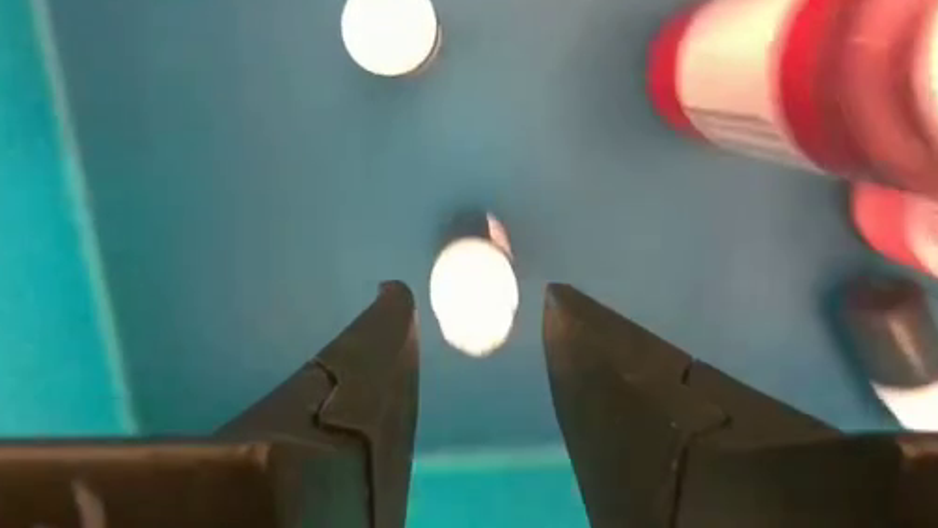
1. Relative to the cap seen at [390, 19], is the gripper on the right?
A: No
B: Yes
B: Yes
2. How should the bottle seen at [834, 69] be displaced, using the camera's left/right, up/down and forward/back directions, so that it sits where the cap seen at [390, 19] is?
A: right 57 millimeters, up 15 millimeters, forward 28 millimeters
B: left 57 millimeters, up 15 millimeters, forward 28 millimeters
B: left 57 millimeters, up 15 millimeters, forward 28 millimeters
